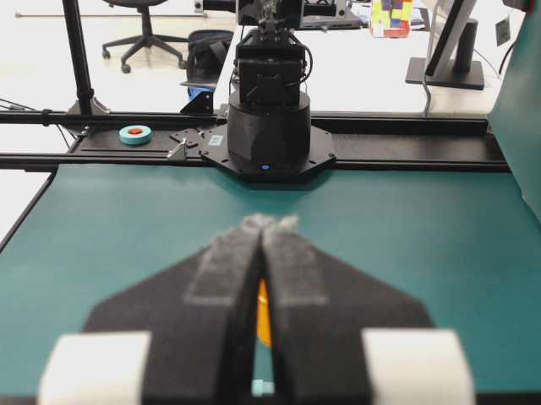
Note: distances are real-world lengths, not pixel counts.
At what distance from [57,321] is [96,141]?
413 mm

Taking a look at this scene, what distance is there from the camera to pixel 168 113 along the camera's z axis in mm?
965

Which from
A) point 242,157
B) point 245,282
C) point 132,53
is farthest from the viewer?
point 132,53

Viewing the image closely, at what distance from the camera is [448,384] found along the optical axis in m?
0.078

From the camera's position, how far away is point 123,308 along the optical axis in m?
0.089

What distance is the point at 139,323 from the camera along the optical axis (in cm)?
8.3

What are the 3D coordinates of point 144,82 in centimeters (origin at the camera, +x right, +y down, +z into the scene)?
(-73.8, -77.1, 329.8)

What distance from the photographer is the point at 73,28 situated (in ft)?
2.844

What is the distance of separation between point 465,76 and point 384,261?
2.503 feet

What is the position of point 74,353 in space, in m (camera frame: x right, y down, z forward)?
(-0.028, 0.021, 0.079)

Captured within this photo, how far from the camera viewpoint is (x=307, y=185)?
786 mm

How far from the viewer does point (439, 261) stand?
0.639m

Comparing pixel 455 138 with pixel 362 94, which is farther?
pixel 362 94

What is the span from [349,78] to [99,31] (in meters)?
3.499

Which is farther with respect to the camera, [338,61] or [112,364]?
[338,61]

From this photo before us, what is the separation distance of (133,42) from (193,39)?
1.424m

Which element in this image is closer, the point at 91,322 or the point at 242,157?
the point at 91,322

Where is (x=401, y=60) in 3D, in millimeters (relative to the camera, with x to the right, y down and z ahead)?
(327, -367, 1341)

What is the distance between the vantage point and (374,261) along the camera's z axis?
637 mm

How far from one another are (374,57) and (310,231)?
0.810 meters

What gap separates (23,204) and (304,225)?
36.7 centimetres

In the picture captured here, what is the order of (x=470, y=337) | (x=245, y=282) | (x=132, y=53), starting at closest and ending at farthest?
(x=245, y=282), (x=470, y=337), (x=132, y=53)

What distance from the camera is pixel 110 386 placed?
78 mm
